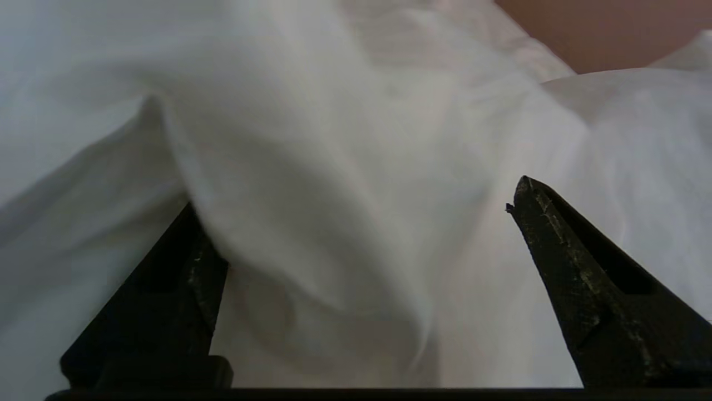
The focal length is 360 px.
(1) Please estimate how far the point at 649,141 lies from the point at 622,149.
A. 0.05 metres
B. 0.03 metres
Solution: B
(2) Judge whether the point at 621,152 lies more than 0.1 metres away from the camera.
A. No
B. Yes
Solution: B
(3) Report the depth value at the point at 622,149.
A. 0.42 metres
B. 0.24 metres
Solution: B
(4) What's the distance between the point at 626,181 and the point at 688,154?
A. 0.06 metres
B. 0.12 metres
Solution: A
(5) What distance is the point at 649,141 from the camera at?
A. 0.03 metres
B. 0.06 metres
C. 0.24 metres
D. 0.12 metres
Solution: C
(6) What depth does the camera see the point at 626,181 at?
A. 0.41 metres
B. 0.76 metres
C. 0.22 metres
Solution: C
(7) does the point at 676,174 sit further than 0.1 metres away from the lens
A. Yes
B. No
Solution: A
